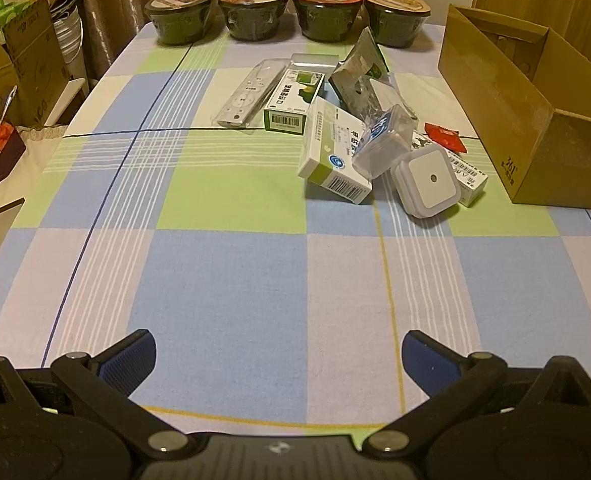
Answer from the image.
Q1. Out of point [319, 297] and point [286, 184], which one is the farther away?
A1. Point [286, 184] is the farther one.

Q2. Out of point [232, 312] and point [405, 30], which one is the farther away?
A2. Point [405, 30] is the farther one.

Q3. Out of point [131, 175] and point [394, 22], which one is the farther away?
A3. Point [394, 22] is the farther one.

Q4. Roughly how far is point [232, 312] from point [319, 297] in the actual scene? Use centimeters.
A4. Estimated: 7.4 cm.

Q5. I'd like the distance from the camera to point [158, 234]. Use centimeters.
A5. Somewhere near 34.5 cm.

